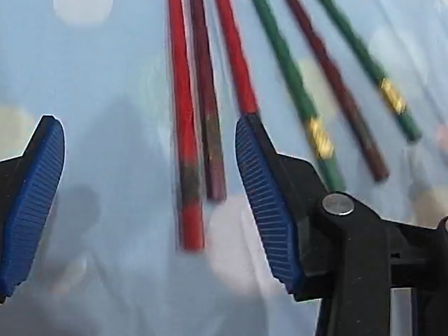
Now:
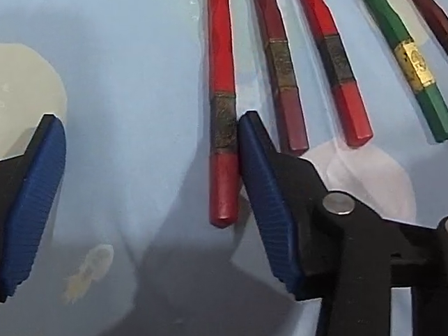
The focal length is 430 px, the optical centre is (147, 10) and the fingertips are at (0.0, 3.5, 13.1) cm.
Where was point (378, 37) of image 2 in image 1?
[293, 114]
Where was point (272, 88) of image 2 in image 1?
[204, 154]
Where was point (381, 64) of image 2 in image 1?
[292, 136]
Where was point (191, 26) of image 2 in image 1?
[147, 102]
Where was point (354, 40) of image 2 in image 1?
[272, 117]
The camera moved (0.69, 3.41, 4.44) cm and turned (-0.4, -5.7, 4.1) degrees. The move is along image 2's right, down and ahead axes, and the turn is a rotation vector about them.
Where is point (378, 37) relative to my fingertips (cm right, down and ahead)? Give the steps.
Match in image 1: (293, 114)
Lens distortion: too large to triangulate
Depth by eye ~ 14.6 cm
Right of the camera ~ 8.8 cm
Down from the camera ~ 1.0 cm
From the fingertips = (right, down, depth) - fingertips = (8.8, 1.0, 14.6) - (0.0, 3.5, 13.1) = (8.8, -2.5, 1.5) cm
If I closed now, would that point be between the fingertips? no
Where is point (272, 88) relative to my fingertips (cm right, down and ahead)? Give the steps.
Match in image 1: (204, 154)
Lens distortion: too large to triangulate
Depth by eye ~ 13.3 cm
Right of the camera ~ 4.0 cm
Down from the camera ~ 2.5 cm
From the fingertips = (right, down, depth) - fingertips = (4.0, 2.5, 13.3) - (0.0, 3.5, 13.1) = (4.0, -1.0, 0.2) cm
If I closed now, would that point be between the fingertips? maybe
